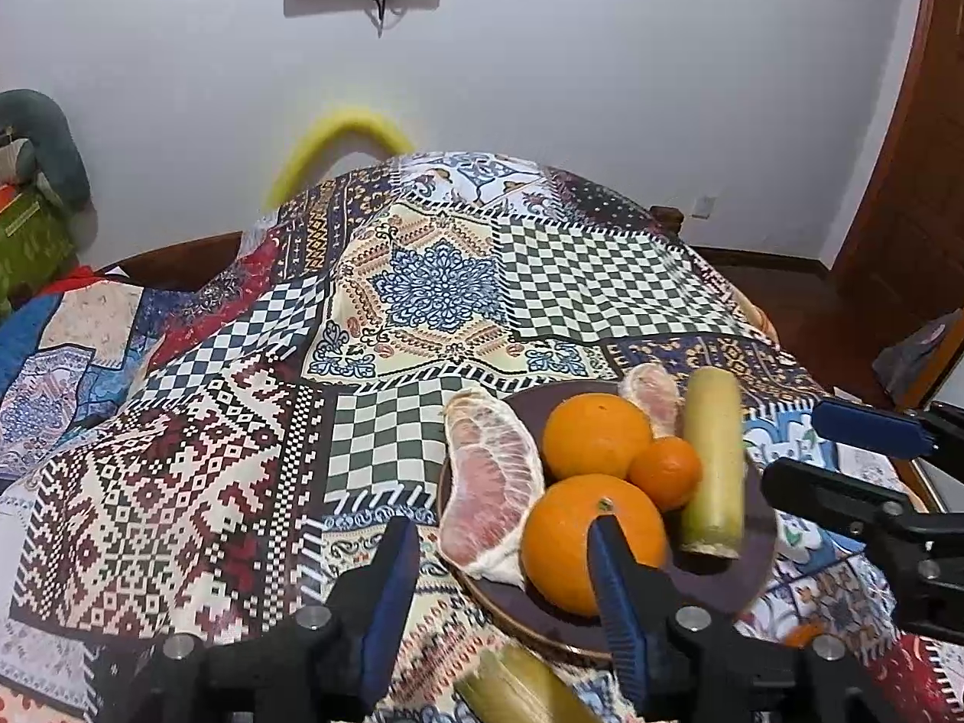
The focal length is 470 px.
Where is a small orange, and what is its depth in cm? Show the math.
Position in the image: (595, 432)
Edges: (542, 436), (652, 436)
Size in the image = 652 - 542 = 110 px
Actual size ~ 6.1 cm
Distance = focal length * actual size / size in the image = 470 * 6.1 / 110 = 26.1 cm
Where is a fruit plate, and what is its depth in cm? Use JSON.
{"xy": [723, 584], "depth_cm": 21.9}
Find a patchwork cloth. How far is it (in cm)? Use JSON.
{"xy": [277, 429], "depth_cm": 26.3}
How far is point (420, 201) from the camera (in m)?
0.468
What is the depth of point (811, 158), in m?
1.444
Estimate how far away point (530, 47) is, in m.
1.035
